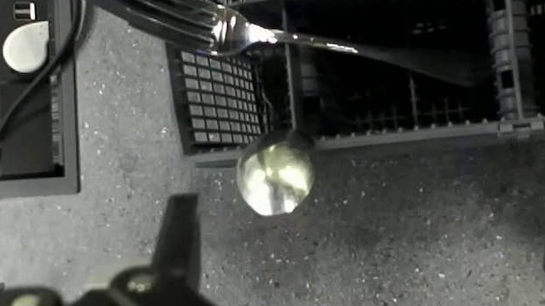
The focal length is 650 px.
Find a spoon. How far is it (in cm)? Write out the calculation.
Pixel: (277, 179)
Endpoints: (236, 174), (314, 172)
Size in pixels = √((314 - 236)² + (174 - 172)²) = 78 px
Actual size ≈ 3.6 cm
Depth = focal length · actual size / size in pixels = 650 · 3.6 / 78 = 30.0 cm
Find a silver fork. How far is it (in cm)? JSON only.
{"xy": [258, 35], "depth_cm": 31.1}
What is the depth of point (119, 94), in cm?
48.1
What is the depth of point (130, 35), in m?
0.479
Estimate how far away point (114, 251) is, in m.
0.480
